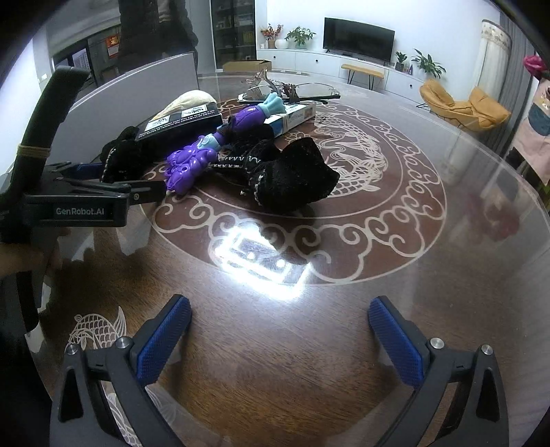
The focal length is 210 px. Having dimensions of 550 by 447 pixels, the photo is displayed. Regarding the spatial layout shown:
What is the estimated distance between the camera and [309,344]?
10.1 cm

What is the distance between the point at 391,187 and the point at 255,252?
5.39 inches

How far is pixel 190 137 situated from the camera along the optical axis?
20.2 cm

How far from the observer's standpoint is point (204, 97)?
227 millimetres

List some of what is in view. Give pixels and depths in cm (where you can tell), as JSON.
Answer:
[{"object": "lamp glare", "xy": [261, 258], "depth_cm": 13.2}, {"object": "person", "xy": [154, 27]}]

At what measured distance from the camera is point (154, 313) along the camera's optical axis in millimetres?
108

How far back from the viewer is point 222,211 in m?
0.154

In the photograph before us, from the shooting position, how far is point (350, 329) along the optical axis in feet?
0.344

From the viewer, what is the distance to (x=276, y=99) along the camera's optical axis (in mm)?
166

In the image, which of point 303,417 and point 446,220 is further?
point 446,220

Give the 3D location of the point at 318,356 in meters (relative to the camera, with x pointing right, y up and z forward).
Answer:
(0.021, -0.063, 0.097)

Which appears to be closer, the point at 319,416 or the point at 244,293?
the point at 319,416

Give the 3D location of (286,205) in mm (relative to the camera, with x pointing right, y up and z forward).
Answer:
(5, 19, 129)

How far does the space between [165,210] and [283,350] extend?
138 mm

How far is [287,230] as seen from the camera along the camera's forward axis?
0.144 metres

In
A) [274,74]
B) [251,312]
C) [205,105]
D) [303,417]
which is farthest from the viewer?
[274,74]

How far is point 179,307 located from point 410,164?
0.839 feet

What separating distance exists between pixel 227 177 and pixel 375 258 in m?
0.136
